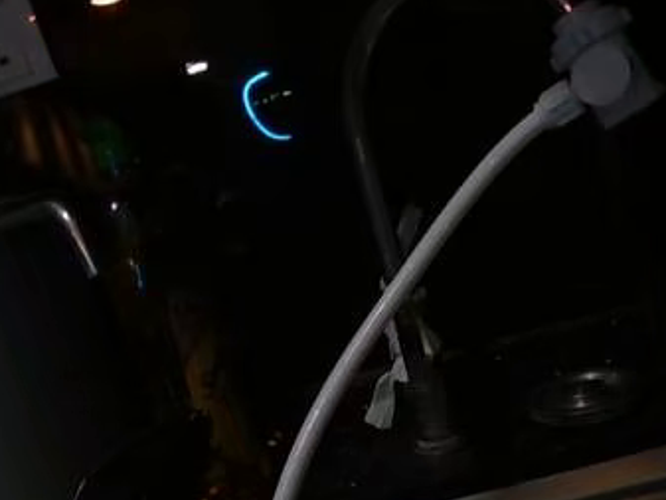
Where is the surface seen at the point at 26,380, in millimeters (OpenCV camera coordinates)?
(-162, 70, 430)

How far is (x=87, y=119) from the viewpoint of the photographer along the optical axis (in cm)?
54.5

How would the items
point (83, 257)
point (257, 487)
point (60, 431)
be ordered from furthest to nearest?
point (257, 487), point (60, 431), point (83, 257)

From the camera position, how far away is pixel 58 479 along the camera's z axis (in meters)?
0.439

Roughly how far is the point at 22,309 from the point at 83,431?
0.250ft

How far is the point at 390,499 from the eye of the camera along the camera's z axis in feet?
1.554

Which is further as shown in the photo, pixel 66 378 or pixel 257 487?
pixel 257 487

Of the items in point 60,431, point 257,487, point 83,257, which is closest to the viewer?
point 83,257

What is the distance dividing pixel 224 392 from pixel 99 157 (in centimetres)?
16.1

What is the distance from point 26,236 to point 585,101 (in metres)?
0.292

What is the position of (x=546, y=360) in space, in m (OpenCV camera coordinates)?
(0.147, 0.076, 0.539)

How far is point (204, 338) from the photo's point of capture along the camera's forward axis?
49.9 centimetres

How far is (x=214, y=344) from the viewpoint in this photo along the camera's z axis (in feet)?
1.663

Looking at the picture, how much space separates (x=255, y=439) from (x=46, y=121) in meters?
0.252

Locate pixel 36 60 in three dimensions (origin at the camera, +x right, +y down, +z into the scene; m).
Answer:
(-0.192, -0.122, 0.545)

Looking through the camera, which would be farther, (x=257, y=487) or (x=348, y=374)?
(x=257, y=487)

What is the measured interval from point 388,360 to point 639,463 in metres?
0.181

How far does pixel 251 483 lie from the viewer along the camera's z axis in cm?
50.6

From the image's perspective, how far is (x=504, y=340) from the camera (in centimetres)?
55.3

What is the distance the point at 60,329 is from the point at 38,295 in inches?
0.86

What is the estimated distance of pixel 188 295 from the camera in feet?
1.624

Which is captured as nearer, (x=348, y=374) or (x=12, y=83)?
(x=348, y=374)

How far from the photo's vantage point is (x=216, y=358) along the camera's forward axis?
504 mm
